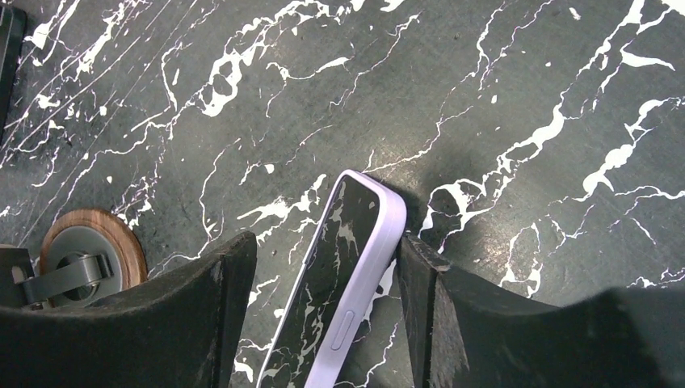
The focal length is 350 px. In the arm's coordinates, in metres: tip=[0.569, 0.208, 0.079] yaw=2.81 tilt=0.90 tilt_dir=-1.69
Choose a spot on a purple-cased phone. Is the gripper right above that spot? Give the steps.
Purple-cased phone: at (360, 228)
Going straight down, the gripper lands at: (354, 227)
Offset right in the image ≈ 0.016 m
Offset up in the image ≈ 0.006 m
Image right, in the arm's axes = (cos(yaw), sin(yaw)) = (cos(2.81), sin(2.81)) = (-0.946, 0.326)
Image up, in the arm's axes = (-sin(yaw), cos(yaw)) = (-0.326, -0.946)
Move = offset right * image right + offset up * image up = 0.016 * (-0.946, 0.326) + 0.006 * (-0.326, -0.946) = (-0.017, 0.000) m
New position = tip + move = (0.569, 0.208) + (-0.017, 0.000) = (0.552, 0.208) m
Distance to move = sqrt((-0.017)^2 + 0.000^2) = 0.017 m
Lined up (within 0.02 m)? 0.017 < 0.02, so yes
